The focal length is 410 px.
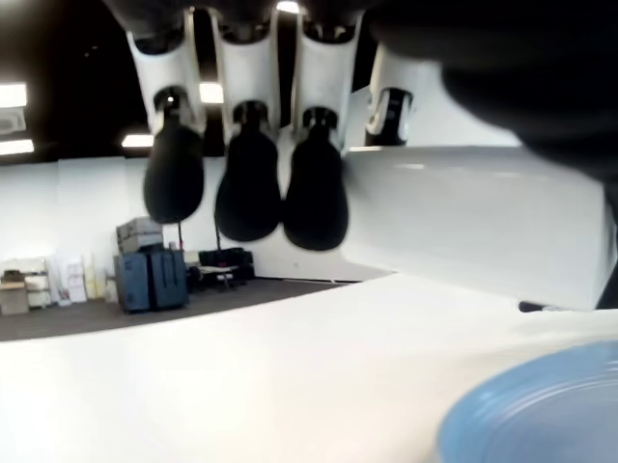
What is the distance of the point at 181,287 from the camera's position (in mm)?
4874

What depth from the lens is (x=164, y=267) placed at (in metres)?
4.759

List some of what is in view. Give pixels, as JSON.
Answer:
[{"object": "charger", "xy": [482, 216]}]

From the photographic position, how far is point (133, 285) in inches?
181.40
